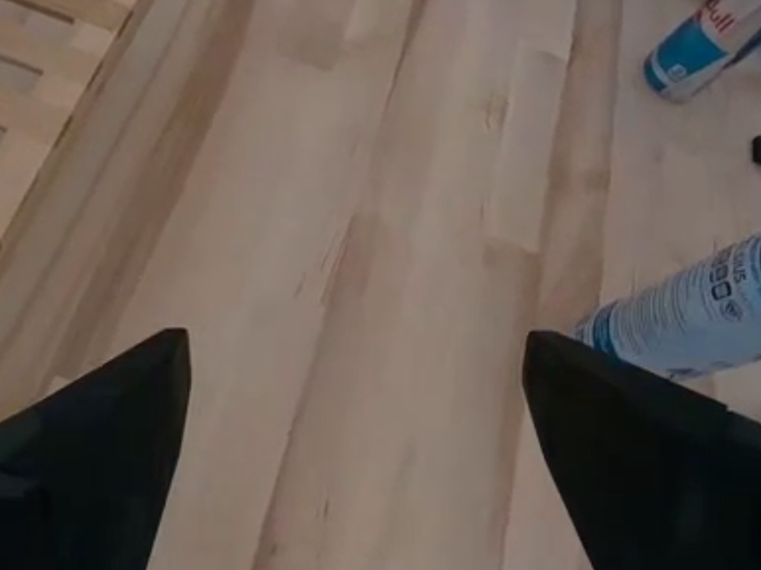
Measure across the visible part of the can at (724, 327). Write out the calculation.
Physical size ≈ 5.3 cm
Edge pixels: (702, 263), (737, 363)
Apparent size = √((737 - 702)² + (363 - 263)²) = 106 px
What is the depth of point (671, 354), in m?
0.346
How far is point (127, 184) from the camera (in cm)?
40.5
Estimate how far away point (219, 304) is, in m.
0.389
